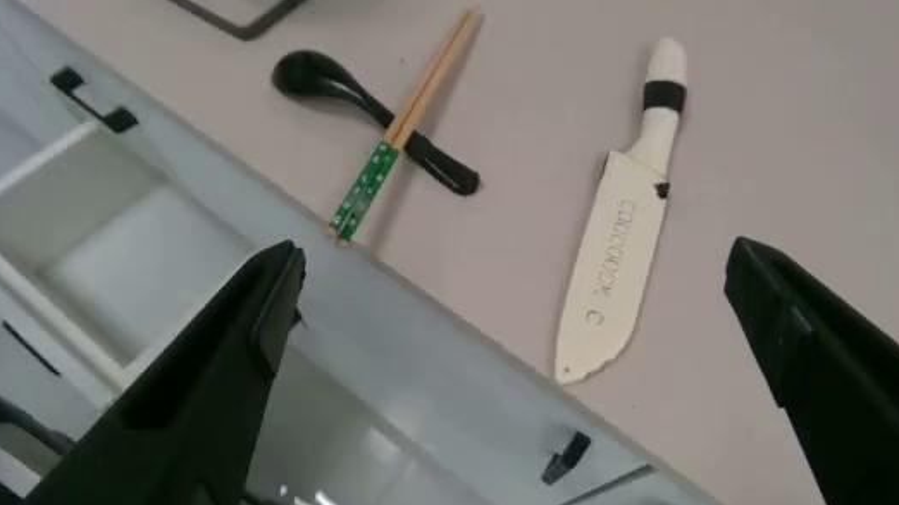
> Between saying the white knife at (612, 268) is on the photo's right and saying it is on the photo's left, which is the mistake, the second or the first?
the second
> From the viewpoint of someone facing the lens, which side is the chopstick at (352, 209) on when compared to the white knife at (612, 268), right or left?
right
